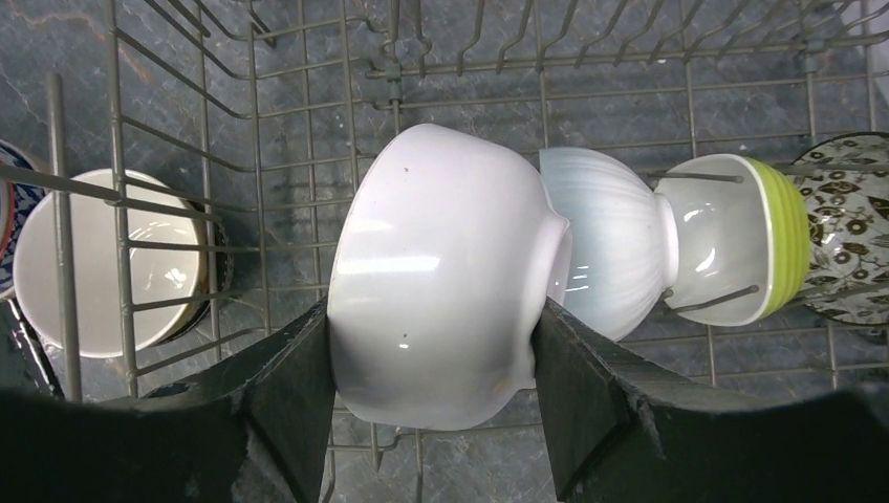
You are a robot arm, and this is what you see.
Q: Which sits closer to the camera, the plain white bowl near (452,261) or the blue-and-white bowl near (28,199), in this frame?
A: The plain white bowl
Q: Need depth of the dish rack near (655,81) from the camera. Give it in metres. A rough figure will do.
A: 0.37 metres
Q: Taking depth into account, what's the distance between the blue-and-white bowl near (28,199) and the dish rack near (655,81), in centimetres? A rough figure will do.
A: 46 centimetres
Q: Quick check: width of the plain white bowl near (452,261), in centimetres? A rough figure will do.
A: 6 centimetres
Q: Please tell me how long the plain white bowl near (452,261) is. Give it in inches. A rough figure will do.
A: 4 inches
